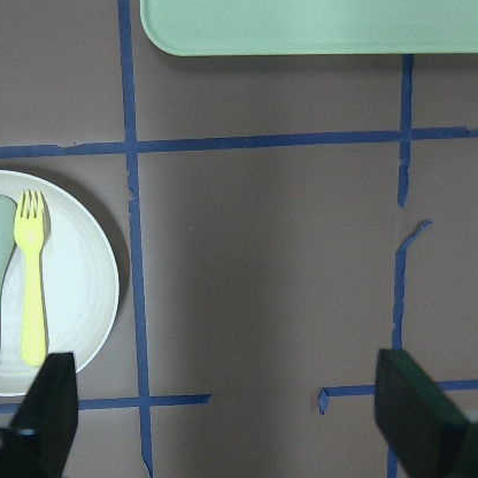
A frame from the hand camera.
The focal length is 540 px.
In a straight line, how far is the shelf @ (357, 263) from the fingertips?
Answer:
can't see any shelf
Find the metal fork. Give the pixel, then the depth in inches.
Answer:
metal fork not visible
